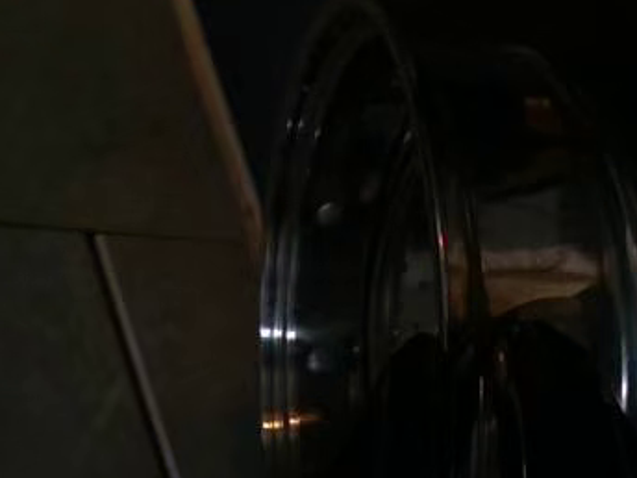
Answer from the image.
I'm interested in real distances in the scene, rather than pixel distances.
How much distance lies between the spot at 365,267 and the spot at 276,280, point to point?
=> approximately 1.2 inches
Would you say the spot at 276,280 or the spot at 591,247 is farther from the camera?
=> the spot at 276,280
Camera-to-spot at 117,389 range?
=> approximately 17.7 inches
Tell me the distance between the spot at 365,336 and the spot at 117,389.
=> approximately 10.2 inches
